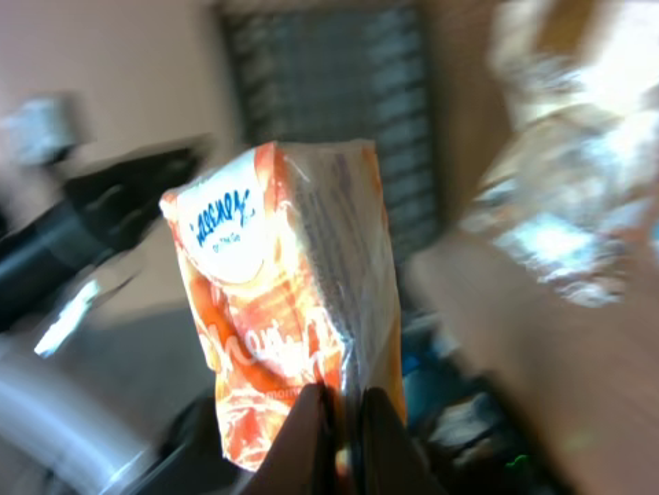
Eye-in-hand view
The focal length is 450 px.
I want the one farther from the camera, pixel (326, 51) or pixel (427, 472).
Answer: Pixel (326, 51)
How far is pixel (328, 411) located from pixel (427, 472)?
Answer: 2.8 cm
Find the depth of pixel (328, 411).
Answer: 8.5 cm
